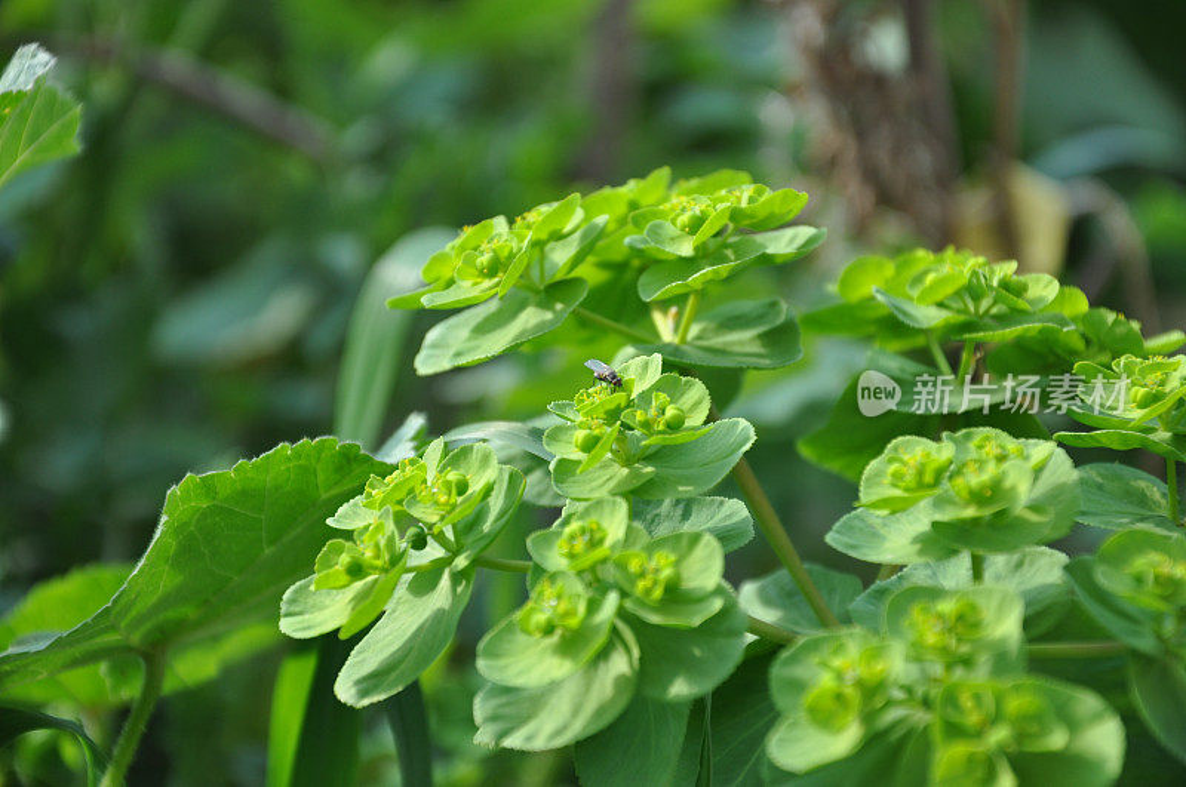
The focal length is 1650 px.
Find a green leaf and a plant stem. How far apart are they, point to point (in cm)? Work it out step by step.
Green leaf: pixel (236, 538), depth ≈ 23.2 cm
Plant stem: pixel (780, 540), depth ≈ 21.4 cm
Offset in the image plane ≈ 7.4 cm
Depth offset = 23.2 − 21.4 = 1.8 cm
Distance = √(offset in the image plane² + depth offset²) = √(7.4² + 1.8²) = 7.6 cm
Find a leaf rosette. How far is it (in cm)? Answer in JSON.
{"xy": [605, 629], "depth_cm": 17.9}
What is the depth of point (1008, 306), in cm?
21.7
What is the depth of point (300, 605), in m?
0.20
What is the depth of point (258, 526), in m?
0.23
